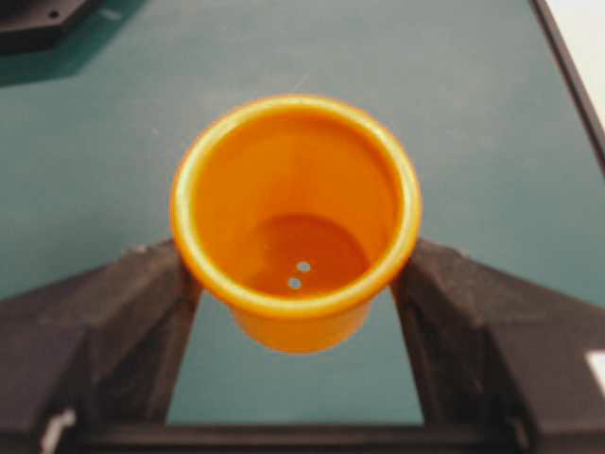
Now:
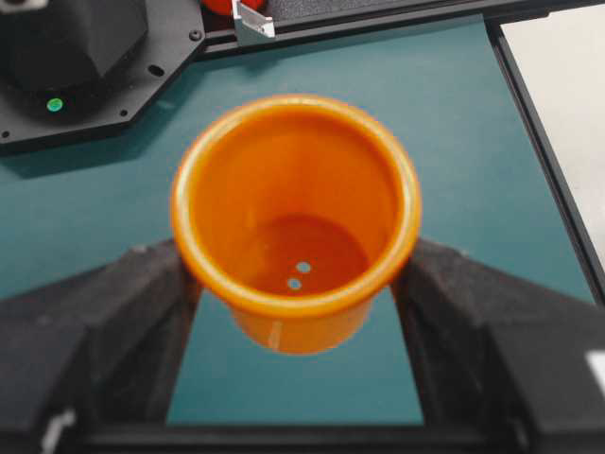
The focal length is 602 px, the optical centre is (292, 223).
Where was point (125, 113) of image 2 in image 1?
[55, 14]
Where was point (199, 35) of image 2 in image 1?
out of view
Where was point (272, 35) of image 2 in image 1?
out of view
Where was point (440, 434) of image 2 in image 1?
on the gripper
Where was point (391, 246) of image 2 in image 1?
moved
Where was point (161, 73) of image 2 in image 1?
out of view
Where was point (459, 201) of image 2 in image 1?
[476, 144]
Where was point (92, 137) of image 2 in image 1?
[14, 47]
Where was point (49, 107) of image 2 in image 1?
out of view
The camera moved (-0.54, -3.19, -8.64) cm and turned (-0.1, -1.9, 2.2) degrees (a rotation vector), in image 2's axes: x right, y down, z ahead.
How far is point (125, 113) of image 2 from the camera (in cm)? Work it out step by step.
Same point in image 1: (55, 14)
Lens distortion: small
Corrected for the turn = (55, 14) rotated by (0.1, 1.9, -2.2) degrees = (70, 24)
Parallax in y = 24 - 113 = -89 px
Pixels from centre = 24 - 223 = -199 px
Depth = (focal length × move down - pixels from centre × move ahead) / parallax = (602 × (-3.19) - (-199) × (-8.64)) / (-89) = (-1920.38 - 1719.36) / (-89) = -3639.74 / (-89) = 40.9 cm
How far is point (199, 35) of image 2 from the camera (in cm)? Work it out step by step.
Same point in image 1: out of view, so can't triangulate
Depth by eye ≈ 43.5 cm
